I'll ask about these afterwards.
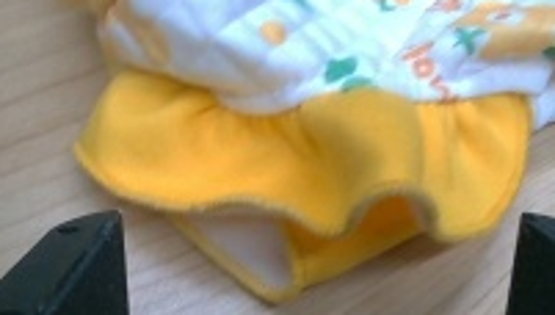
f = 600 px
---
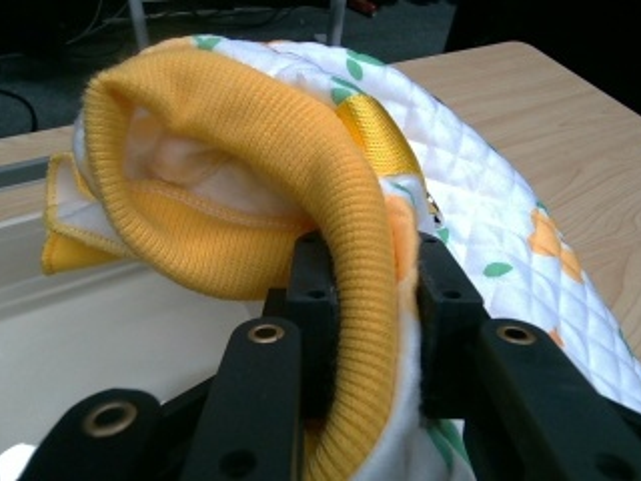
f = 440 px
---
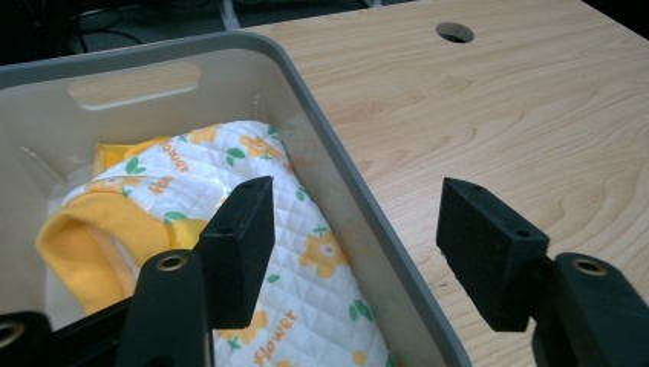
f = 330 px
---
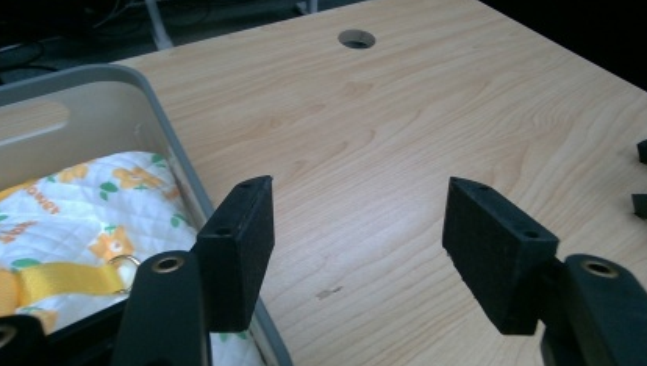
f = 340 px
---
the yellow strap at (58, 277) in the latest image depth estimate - 0.179 m
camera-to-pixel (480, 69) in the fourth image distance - 0.419 m
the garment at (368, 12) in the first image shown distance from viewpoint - 0.171 m
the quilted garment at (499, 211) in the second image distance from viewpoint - 0.147 m
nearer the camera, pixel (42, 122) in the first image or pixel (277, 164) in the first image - Pixel (277, 164) in the first image
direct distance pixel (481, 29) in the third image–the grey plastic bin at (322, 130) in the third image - 0.361 m
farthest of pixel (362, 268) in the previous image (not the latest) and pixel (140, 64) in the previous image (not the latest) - Pixel (140, 64) in the previous image (not the latest)
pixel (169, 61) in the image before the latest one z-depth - 0.226 m
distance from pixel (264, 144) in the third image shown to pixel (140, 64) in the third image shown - 0.096 m
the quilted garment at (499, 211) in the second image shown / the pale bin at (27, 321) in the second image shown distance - 0.271 m
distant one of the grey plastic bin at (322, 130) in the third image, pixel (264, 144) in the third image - Pixel (264, 144) in the third image
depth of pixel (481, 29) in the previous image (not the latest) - 0.430 m
